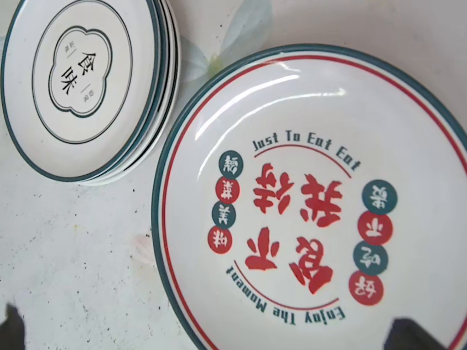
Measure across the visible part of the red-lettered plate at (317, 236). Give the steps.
Real size: about 19.9 cm
Edge pixels: (182, 324), (465, 135)
Size in pixels = sqrt((465 - 182)^2 + (324 - 135)^2) = 340 px
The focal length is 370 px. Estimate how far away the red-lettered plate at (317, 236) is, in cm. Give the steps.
Distance from the camera = focal length * real size / size in pixels = 370 * 19.9 / 340 = 21.7 cm
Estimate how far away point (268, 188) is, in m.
0.247
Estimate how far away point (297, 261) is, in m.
0.235
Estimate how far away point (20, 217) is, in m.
0.384
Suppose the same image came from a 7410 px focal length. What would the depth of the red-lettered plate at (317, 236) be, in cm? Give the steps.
Distance from the camera = focal length * real size / size in pixels = 7410 * 19.9 / 340 = 433.7 cm
